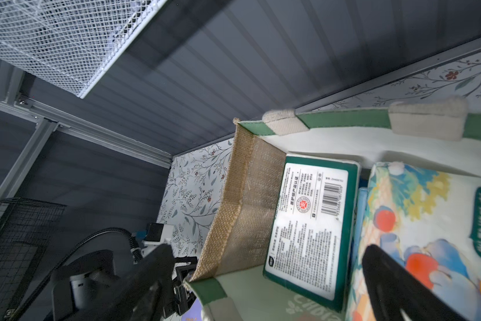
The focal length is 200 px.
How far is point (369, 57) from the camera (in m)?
0.362
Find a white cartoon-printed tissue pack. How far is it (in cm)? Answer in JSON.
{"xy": [436, 214], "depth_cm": 14.7}
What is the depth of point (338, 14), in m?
0.299
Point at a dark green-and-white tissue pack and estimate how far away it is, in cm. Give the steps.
Position in the image: (313, 230)
Endpoints: (273, 224), (351, 237)
Apparent size = sqrt((351 - 273)^2 + (237 - 224)^2) = 79 px
Physical size ≈ 8.7 cm
Distance = focal length * physical size / apparent size = 200 * 8.7 / 79 = 22.0 cm
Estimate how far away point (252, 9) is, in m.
0.304
